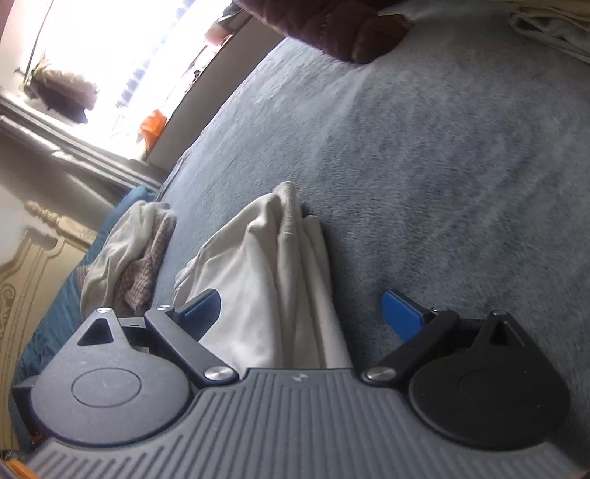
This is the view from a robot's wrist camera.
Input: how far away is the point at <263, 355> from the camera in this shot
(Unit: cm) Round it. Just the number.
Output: 14
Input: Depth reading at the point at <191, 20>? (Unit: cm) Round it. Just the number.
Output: 159
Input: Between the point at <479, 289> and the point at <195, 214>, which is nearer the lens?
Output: point at <479, 289>
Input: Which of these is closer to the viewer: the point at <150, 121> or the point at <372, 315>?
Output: point at <372, 315>
